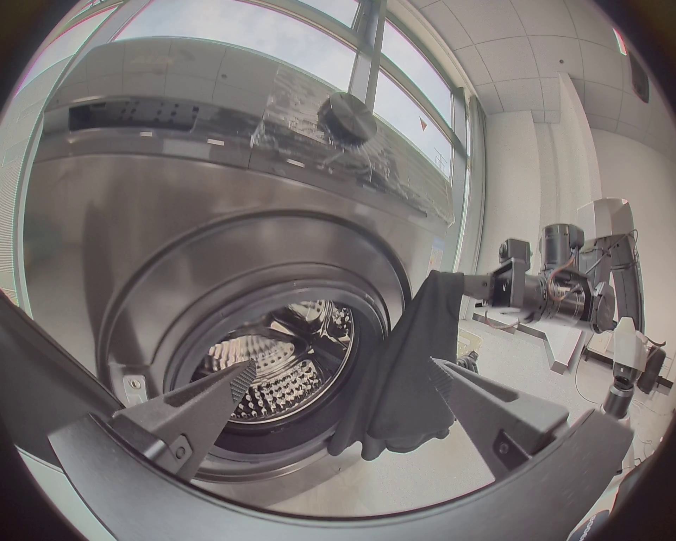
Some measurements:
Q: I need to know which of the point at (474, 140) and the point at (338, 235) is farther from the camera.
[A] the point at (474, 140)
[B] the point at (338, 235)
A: A
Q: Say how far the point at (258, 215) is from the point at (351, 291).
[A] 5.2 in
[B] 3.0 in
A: A
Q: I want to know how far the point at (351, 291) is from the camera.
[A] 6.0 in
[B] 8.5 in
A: B
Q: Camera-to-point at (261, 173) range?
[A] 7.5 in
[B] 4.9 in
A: B
